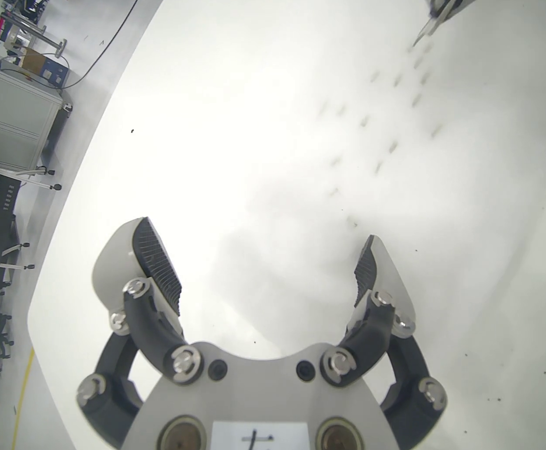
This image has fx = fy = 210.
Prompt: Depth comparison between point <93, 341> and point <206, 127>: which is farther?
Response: point <93, 341>

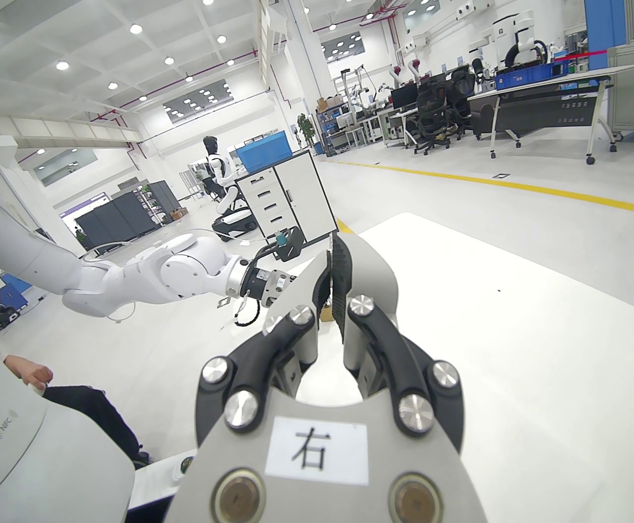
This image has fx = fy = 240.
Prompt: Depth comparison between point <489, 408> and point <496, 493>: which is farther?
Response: point <489, 408>

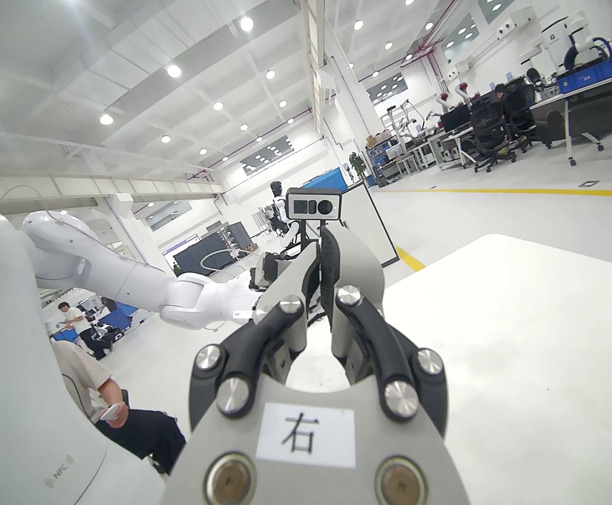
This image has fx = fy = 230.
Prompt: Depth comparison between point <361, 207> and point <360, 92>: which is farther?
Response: point <360, 92>

